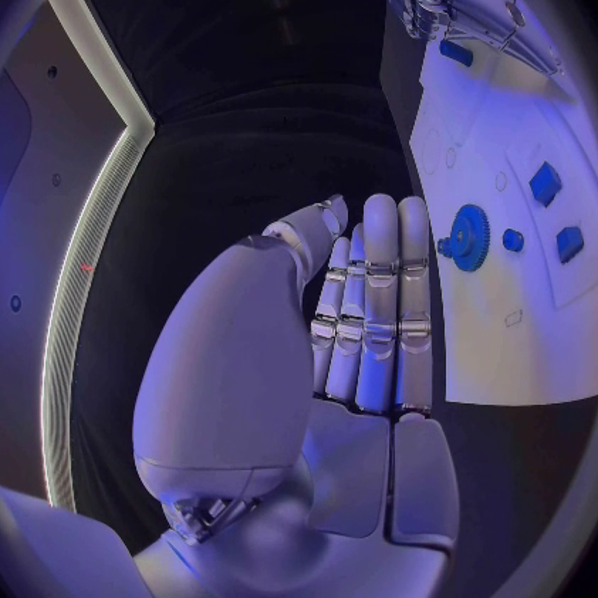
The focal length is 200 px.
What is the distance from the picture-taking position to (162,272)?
678 mm

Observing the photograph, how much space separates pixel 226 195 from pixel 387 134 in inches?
27.73

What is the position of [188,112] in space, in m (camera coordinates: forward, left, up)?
(0.960, 0.767, 1.042)

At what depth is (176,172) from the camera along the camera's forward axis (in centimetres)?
80.9

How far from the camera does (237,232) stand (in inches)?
25.48

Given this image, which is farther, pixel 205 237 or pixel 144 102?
pixel 144 102

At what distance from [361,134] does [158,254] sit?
97.0cm

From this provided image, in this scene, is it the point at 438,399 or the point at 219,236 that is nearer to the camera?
the point at 438,399

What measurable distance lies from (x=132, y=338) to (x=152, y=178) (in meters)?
0.767

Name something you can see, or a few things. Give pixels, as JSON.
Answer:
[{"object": "blue gear", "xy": [470, 237]}]

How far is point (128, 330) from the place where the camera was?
0.654m

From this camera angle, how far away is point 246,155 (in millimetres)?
731

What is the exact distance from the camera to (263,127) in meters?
0.757

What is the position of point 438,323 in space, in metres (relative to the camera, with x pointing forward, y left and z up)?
(0.253, -0.214, -0.032)

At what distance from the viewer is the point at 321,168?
0.652 m

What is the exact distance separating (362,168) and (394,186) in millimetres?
127

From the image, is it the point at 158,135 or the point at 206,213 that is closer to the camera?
the point at 206,213

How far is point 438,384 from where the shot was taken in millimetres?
237
